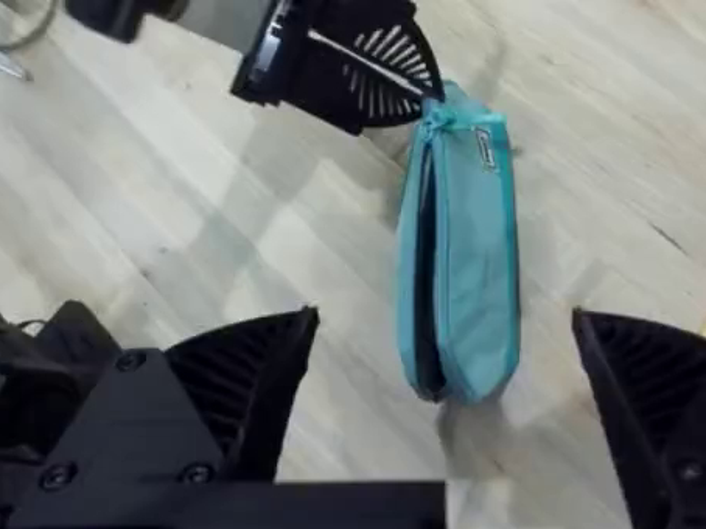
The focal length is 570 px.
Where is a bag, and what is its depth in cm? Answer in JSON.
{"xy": [457, 259], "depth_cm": 37.4}
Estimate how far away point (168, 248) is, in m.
0.522
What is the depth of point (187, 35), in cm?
56.1
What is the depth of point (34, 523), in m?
0.100
